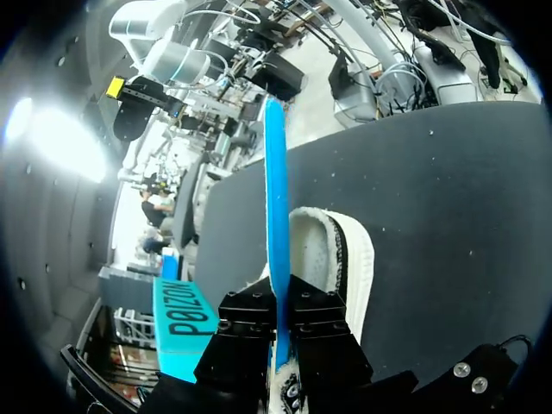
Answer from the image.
- more remote of pixel x=403, y=327 and pixel x=217, y=283: Pixel x=217, y=283
- distance camera to pixel x=336, y=104: 0.814 m
- pixel x=254, y=251 distance from the insole at x=274, y=190: 0.232 m
- distance camera to the insole at x=274, y=190: 0.093 m
- pixel x=341, y=135 camera depth: 0.212 m
- closest to lens, pixel x=429, y=164 or pixel x=254, y=251: Pixel x=429, y=164
- pixel x=141, y=109 depth: 0.194 m
- pixel x=403, y=327 / pixel x=341, y=135 distance: 0.225 m
